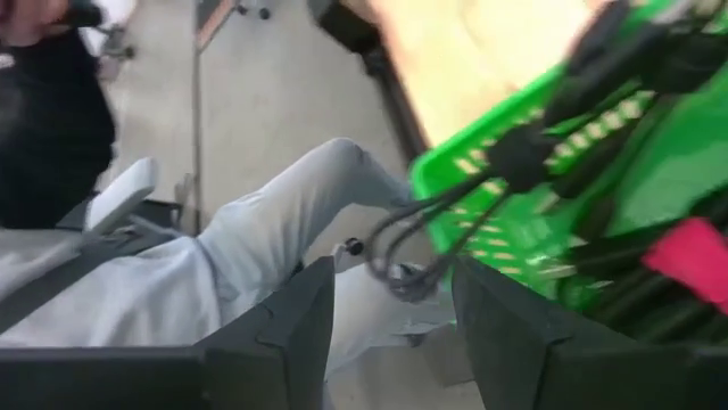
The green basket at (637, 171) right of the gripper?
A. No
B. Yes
B
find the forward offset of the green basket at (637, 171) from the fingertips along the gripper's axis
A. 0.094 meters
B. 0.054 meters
B
